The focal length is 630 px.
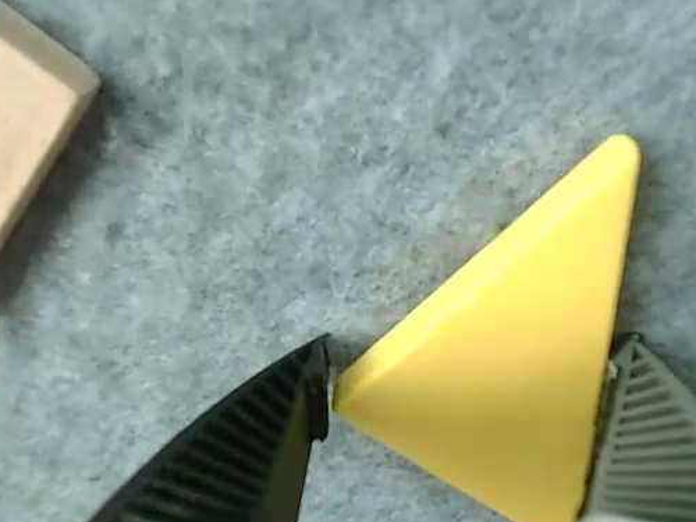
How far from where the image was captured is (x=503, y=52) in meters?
0.088

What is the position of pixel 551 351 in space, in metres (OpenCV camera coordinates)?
(0.034, 0.015, 0.105)

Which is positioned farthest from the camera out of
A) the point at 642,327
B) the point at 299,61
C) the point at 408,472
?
the point at 408,472

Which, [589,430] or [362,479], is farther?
[362,479]

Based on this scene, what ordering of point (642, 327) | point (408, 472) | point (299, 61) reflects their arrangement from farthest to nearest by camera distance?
point (408, 472) > point (642, 327) > point (299, 61)

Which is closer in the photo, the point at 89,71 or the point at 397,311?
the point at 89,71

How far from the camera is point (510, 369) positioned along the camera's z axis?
0.352ft

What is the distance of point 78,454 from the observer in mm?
138

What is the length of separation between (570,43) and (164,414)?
0.102 meters

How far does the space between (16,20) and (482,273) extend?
0.077 meters

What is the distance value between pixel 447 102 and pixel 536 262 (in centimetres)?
2.8

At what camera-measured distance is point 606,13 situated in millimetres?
85

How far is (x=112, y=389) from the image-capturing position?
0.127 meters

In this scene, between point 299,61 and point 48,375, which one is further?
point 48,375

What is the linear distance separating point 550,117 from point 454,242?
0.082 ft

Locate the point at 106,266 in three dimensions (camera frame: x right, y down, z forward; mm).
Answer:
(-42, 1, 111)

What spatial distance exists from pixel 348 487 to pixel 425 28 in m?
0.098

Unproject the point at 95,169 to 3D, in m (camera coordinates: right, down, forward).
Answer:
(-0.040, -0.015, 0.102)

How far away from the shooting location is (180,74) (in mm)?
93

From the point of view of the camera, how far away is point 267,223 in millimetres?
105

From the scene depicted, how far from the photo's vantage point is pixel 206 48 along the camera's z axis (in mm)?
90

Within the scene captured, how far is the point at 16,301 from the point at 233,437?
0.051 m

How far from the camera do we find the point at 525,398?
4.33 inches
